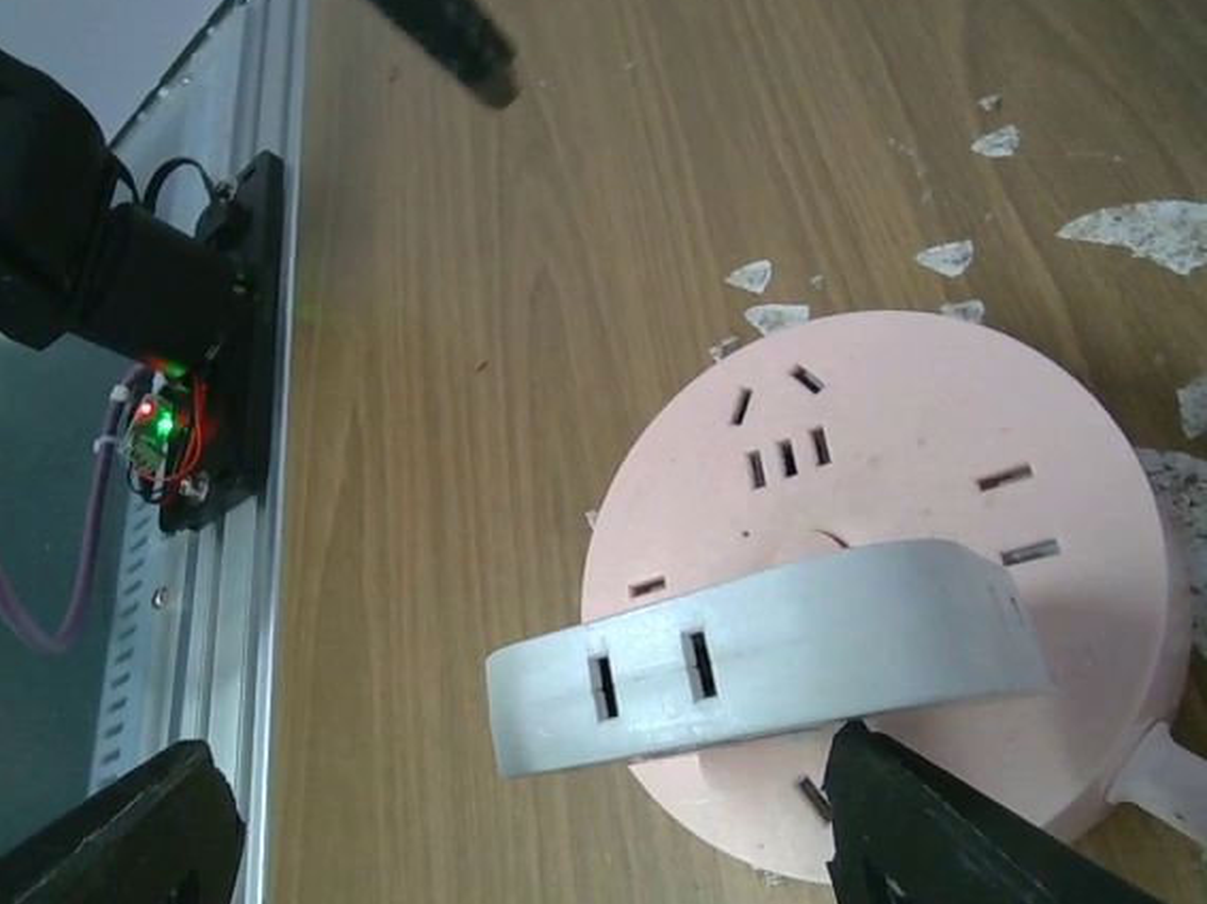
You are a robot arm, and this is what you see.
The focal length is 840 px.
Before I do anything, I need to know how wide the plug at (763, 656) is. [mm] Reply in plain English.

The plug at (763, 656) measures 16 mm across.

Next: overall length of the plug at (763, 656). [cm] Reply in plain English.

The maximum extent of the plug at (763, 656) is roughly 6.3 cm.

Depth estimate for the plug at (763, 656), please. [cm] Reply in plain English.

The plug at (763, 656) lies at roughly 8.6 cm from the camera.

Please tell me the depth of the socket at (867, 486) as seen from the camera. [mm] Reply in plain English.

From the viewpoint of this photo, the socket at (867, 486) is 142 mm away.

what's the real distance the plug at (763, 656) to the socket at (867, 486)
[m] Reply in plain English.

As the crow flies, the plug at (763, 656) to the socket at (867, 486) is 0.068 m.

